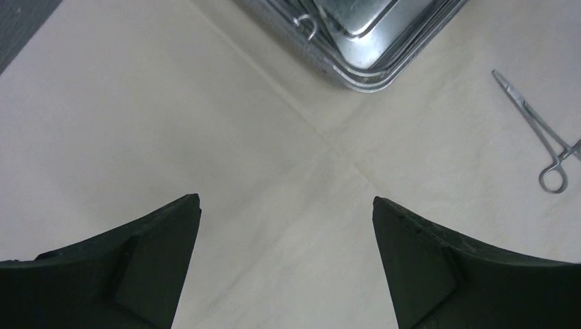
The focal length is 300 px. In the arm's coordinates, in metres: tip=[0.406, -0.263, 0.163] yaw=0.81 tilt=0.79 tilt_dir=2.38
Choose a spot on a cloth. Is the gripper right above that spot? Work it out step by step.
Cloth: at (164, 105)
Where the gripper would land: (286, 173)
Error right in the image ~ -0.117 m
Error up in the image ~ 0.064 m
Image right, in the arm's axes = (cos(yaw), sin(yaw)) = (cos(0.81), sin(0.81)) = (0.689, 0.724)
Image up, in the arm's axes = (-sin(yaw), cos(yaw)) = (-0.724, 0.689)
Move = error right * image right + error up * image up = -0.117 * (0.689, 0.724) + 0.064 * (-0.724, 0.689) = (-0.127, -0.041) m
New position = tip + move = (0.406, -0.263) + (-0.127, -0.041) = (0.279, -0.304) m
Length of the move = sqrt((-0.127)**2 + (-0.041)**2) = 0.133 m
Lined up (within 0.02 m)? 0.133 >= 0.02, so no
